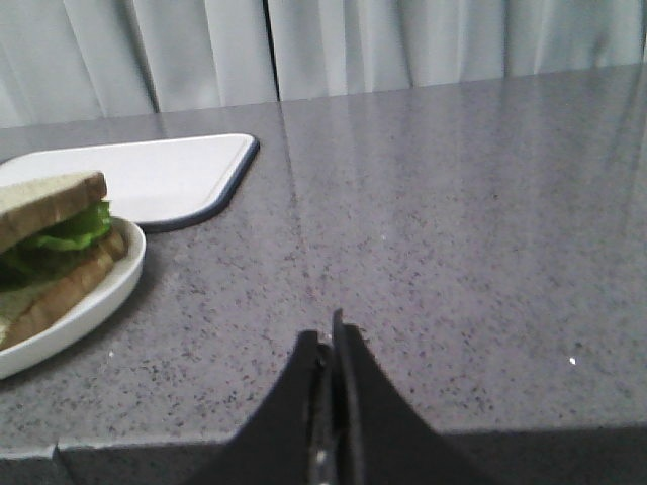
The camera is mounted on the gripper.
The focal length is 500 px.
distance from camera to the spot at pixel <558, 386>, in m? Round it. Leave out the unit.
0.21
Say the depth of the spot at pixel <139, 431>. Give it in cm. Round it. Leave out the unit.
21
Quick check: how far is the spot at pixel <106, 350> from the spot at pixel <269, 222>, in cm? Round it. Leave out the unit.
16
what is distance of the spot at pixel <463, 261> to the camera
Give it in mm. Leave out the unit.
305
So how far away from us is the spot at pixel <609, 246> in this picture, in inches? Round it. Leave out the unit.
12
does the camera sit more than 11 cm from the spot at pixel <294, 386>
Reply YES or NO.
NO
